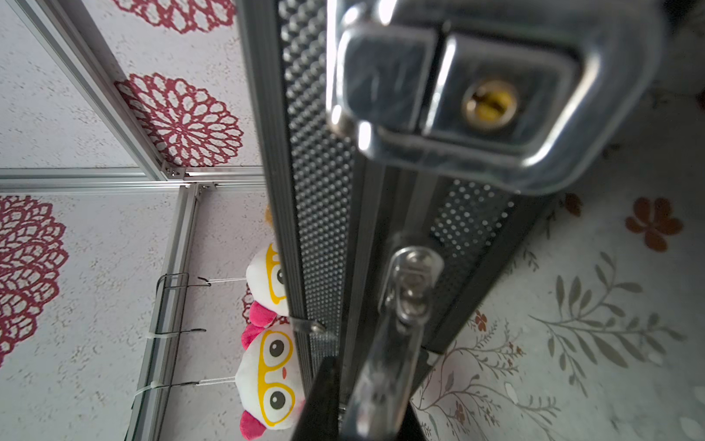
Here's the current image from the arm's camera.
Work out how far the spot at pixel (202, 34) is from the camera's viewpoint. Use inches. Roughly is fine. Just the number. 15
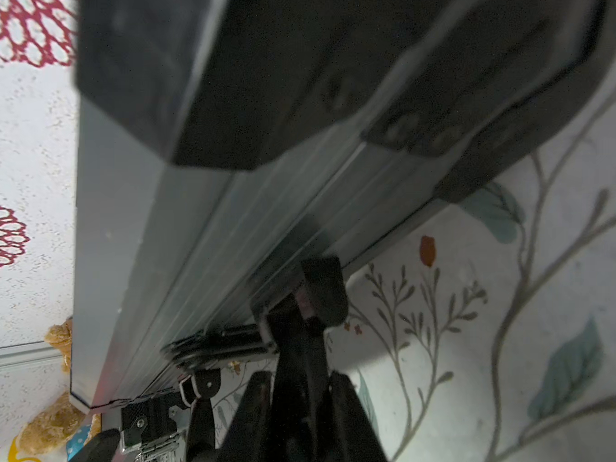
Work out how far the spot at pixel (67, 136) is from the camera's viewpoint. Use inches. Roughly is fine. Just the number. 15
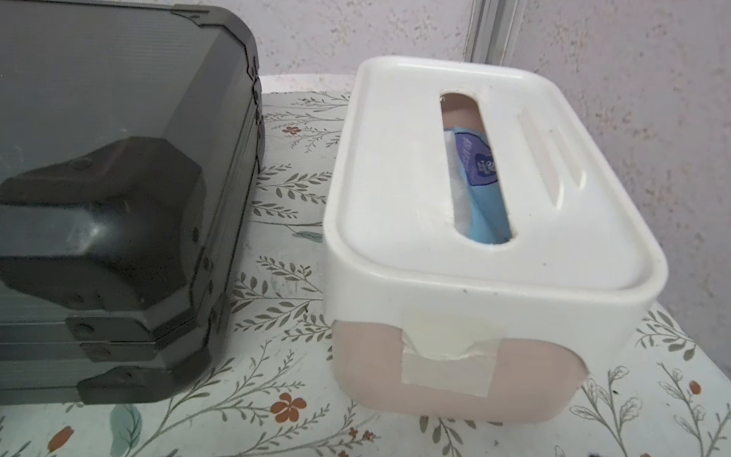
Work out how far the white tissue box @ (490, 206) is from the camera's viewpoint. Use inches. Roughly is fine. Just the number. 7
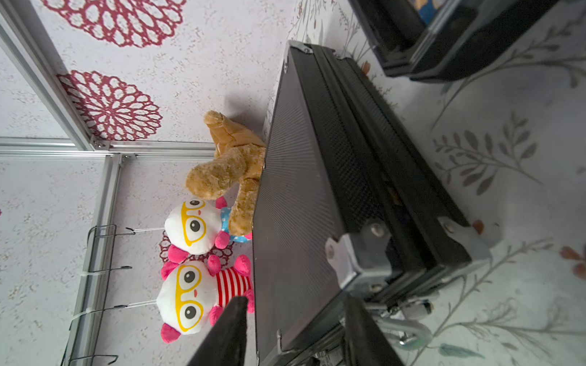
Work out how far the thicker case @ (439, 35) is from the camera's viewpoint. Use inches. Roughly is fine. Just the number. 4
